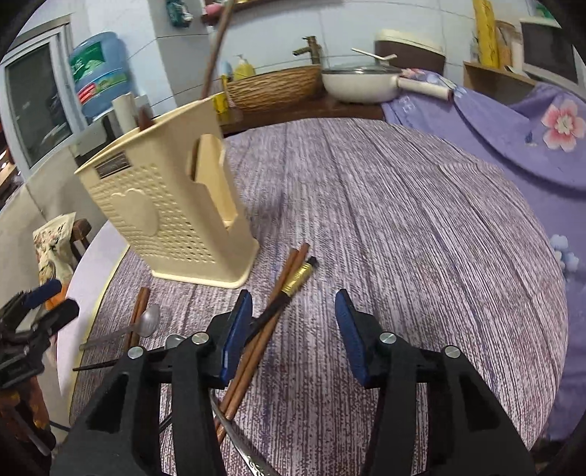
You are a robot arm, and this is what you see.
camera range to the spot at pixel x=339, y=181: 299 mm.
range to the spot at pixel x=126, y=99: 562 mm.
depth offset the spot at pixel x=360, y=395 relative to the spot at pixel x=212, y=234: -45 mm.
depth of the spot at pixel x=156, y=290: 220 mm.
